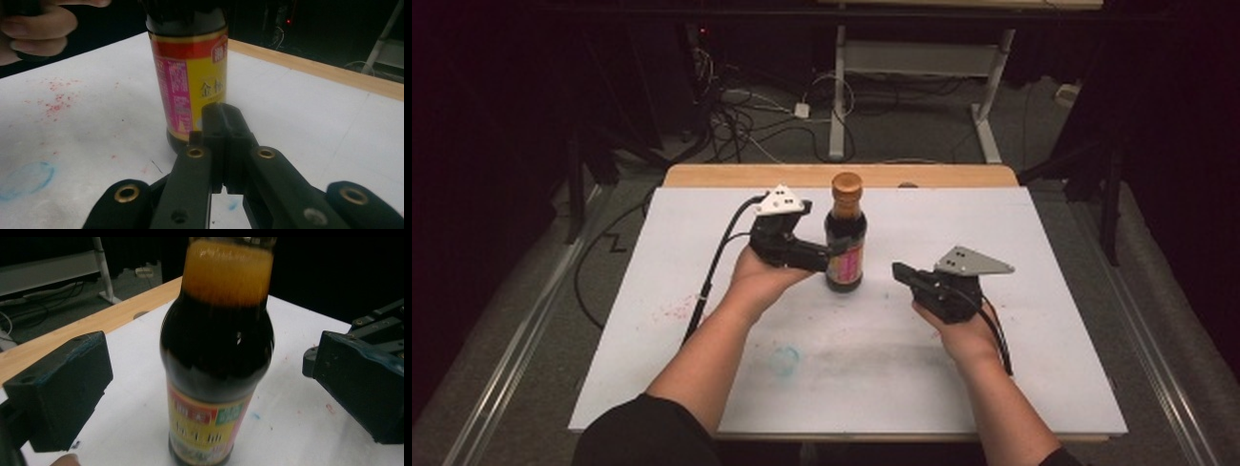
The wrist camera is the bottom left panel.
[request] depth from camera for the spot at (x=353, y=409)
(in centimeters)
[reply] 8cm.
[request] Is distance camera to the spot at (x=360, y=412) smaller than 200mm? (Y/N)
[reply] Y.
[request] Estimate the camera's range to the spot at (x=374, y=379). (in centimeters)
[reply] 7cm.
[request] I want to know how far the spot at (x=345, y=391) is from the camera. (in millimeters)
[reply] 79mm.
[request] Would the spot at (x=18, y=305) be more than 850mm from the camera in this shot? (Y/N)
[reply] Y.
